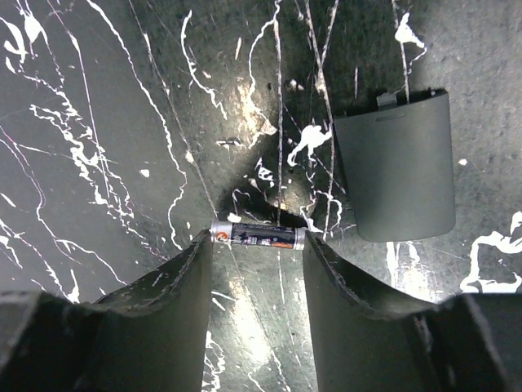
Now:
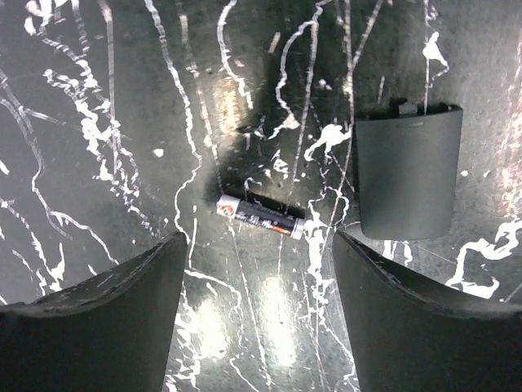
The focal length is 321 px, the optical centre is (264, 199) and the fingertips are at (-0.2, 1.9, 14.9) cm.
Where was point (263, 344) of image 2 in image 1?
[277, 356]
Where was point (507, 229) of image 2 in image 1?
[521, 218]
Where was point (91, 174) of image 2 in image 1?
[87, 200]
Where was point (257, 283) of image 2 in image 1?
[261, 295]
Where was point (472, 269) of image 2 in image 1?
[489, 265]
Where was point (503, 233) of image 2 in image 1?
[518, 224]
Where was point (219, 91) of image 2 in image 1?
[192, 105]
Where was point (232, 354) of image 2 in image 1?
[249, 367]
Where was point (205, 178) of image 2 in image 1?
[194, 194]
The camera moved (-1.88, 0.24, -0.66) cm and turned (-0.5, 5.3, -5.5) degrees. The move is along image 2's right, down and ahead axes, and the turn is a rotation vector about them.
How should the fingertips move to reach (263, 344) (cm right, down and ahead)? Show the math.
Same point in image 1: (277, 356)
Lens distortion: small
Corrected for the turn = (277, 356) rotated by (0.5, -5.3, 5.5) degrees = (232, 352)
Shift in x = 232 - 263 = -31 px
Pixels from centre = 232 - 264 = -32 px
Depth = (focal length * move right - pixels from centre * move ahead) / shift = (321 * (-1.88) - (-32) * (-0.66)) / (-31) = (-603.48 - 21.12) / (-31) = -624.6 / (-31) = 20.1 cm
Right of the camera = (x - centre x) * depth / focal length = (263 - 264) * 20.1 / 321 = -0.1 cm
Down from the camera = (y - centre y) * depth / focal length = (344 - 199) * 20.1 / 321 = 9.1 cm
From the fingertips = (right, down, depth) - fingertips = (-0.1, 9.1, 20.1) - (-0.2, 1.9, 14.9) = (0.1, 7.2, 5.2) cm
Would closing now pinch that exact spot? no
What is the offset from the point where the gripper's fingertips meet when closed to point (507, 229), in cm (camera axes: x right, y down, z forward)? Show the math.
Same point in image 1: (521, 218)
Lens distortion: small
Corrected for the turn = (521, 218) rotated by (0.5, -5.3, 5.5) degrees = (473, 236)
Shift in x = 473 - 507 = -34 px
Pixels from centre = 473 - 264 = 209 px
Depth = (focal length * move right - pixels from centre * move ahead) / shift = (321 * (-1.88) - 209 * (-0.66)) / (-34) = (-603.48 - (-137.94)) / (-34) = -465.54 / (-34) = 13.7 cm
Right of the camera ~ 10.6 cm
Down from the camera ~ 1.3 cm
From the fingertips = (right, down, depth) - fingertips = (10.6, 1.3, 13.7) - (-0.2, 1.9, 14.9) = (10.8, -0.6, -1.2) cm
Would closing now pinch that exact spot? no
